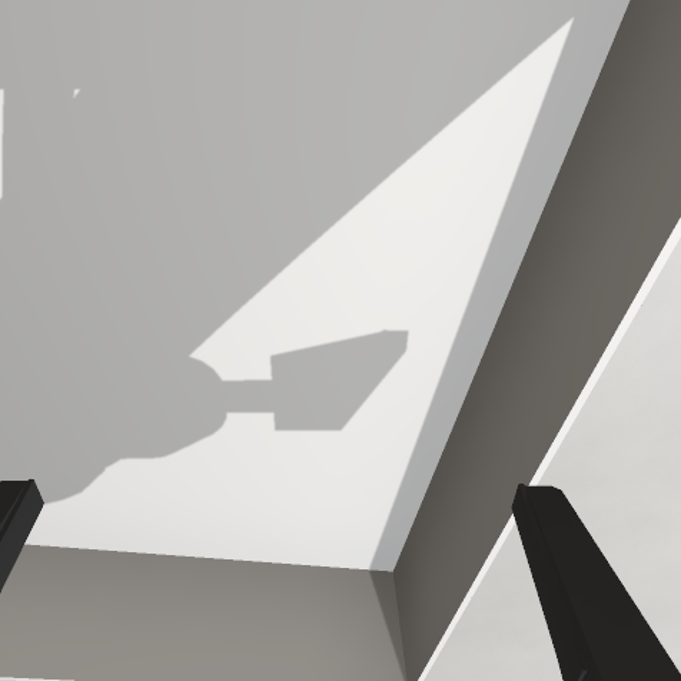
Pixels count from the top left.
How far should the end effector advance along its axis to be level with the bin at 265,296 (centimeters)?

Roughly 6.9 centimeters.

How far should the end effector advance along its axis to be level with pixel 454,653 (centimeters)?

Roughly 7.6 centimeters.

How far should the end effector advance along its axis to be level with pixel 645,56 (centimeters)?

Roughly 5.5 centimeters.

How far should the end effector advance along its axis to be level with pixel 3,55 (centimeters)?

Roughly 6.7 centimeters.

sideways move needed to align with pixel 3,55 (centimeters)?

6.4 centimeters to the left.

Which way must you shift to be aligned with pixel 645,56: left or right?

Right.

